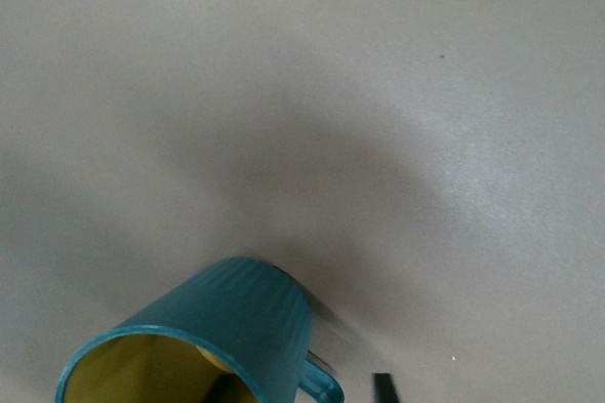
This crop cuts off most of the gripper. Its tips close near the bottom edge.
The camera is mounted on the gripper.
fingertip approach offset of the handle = 0.06 m
